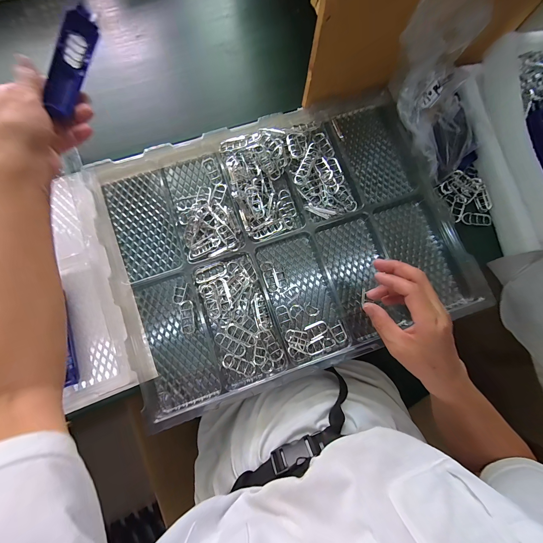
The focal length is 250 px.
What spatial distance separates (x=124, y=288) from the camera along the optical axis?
39.3 cm

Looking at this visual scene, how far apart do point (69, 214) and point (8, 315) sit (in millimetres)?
256

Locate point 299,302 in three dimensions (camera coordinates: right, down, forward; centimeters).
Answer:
(4.5, 5.1, 41.0)

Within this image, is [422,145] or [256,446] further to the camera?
[422,145]

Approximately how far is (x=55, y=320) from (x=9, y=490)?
0.485 ft

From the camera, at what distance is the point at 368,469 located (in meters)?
0.284

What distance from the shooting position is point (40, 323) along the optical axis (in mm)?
248

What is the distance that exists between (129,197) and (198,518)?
1.479ft

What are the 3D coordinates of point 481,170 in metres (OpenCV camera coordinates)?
(0.372, -0.178, 0.441)

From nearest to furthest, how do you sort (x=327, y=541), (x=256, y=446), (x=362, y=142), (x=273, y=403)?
(x=327, y=541)
(x=256, y=446)
(x=273, y=403)
(x=362, y=142)

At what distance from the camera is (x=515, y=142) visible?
1.361ft

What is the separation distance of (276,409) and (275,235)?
27.8cm

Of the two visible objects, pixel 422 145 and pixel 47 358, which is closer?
pixel 47 358

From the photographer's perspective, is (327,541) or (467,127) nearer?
(327,541)

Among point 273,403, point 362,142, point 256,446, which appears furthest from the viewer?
point 362,142

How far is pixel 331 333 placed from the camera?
0.395 metres

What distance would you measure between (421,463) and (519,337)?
0.719m

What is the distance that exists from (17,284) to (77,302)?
0.176 meters

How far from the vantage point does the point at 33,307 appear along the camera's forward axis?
245mm

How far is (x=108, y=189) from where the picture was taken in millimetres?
431

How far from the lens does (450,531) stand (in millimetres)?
217

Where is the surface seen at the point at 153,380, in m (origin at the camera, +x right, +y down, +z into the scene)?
(-0.181, 0.168, 0.382)

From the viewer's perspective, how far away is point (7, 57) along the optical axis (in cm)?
54.6
